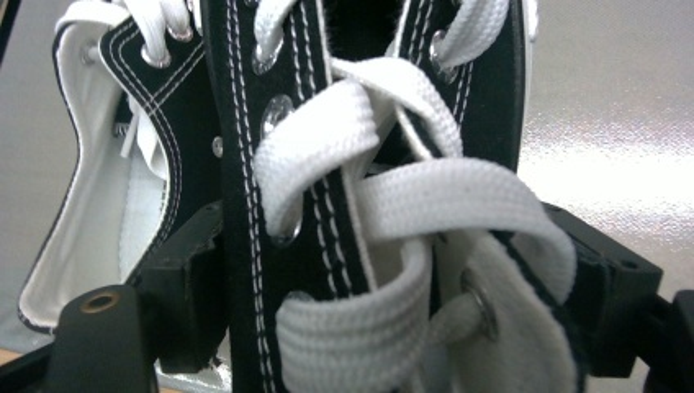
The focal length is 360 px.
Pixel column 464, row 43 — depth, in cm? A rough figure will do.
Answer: Around 7cm.
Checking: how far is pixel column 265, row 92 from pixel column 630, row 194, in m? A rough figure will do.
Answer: Around 0.18m.
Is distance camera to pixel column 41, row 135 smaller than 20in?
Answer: Yep
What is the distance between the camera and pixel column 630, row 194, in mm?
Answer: It's roughly 160mm from the lens.
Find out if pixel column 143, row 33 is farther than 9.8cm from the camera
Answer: Yep
